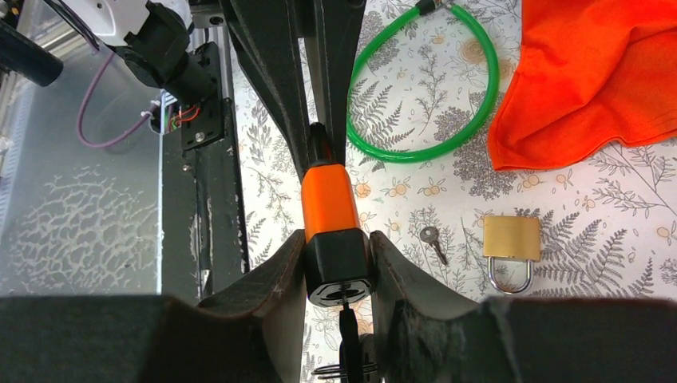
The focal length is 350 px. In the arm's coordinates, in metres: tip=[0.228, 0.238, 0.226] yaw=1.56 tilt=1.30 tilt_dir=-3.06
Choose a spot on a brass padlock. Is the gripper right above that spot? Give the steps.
Brass padlock: pixel (511, 231)
Spot straight below the gripper: (339, 237)
Error right in the image ≈ 0.096 m
Error up in the image ≈ 0.053 m
Image right, in the arm's axes = (cos(yaw), sin(yaw)) = (cos(1.56), sin(1.56)) = (0.011, 1.000)
Image up, in the arm's axes = (-sin(yaw), cos(yaw)) = (-1.000, 0.011)
Move = error right × image right + error up × image up = 0.096 × (0.011, 1.000) + 0.053 × (-1.000, 0.011) = (-0.052, 0.097) m
New position = tip + move = (0.228, 0.238) + (-0.052, 0.097) = (0.176, 0.335) m
Distance to move = √((-0.052)² + 0.097²) = 0.110 m
Lined up (within 0.02 m)? 0.110 ≥ 0.02, so no
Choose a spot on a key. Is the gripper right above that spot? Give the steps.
Key: pixel (429, 235)
Spot straight below the gripper: (339, 237)
Error right in the image ≈ 0.021 m
Error up in the image ≈ 0.061 m
Image right, in the arm's axes = (cos(yaw), sin(yaw)) = (cos(1.56), sin(1.56)) = (0.011, 1.000)
Image up, in the arm's axes = (-sin(yaw), cos(yaw)) = (-1.000, 0.011)
Move = error right × image right + error up × image up = 0.021 × (0.011, 1.000) + 0.061 × (-1.000, 0.011) = (-0.061, 0.022) m
New position = tip + move = (0.228, 0.238) + (-0.061, 0.022) = (0.167, 0.260) m
Distance to move = √((-0.061)² + 0.022²) = 0.065 m
Lined up (within 0.02 m)? 0.065 ≥ 0.02, so no
